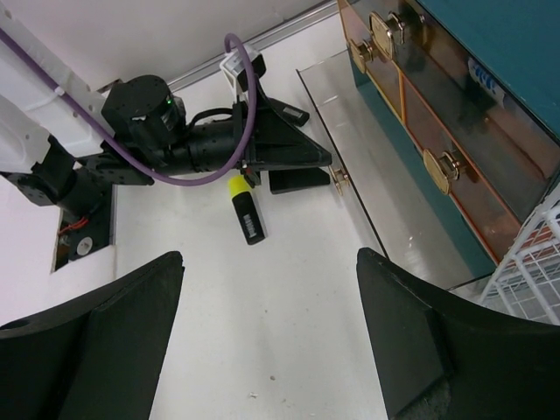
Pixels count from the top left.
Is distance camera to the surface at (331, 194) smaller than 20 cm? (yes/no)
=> No.
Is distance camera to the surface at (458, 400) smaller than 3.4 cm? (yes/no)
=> No.
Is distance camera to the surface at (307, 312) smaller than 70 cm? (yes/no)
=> Yes.
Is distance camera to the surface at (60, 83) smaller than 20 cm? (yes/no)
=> No.
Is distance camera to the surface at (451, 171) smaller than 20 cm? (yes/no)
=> No.
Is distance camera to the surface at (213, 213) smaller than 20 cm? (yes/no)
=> No.
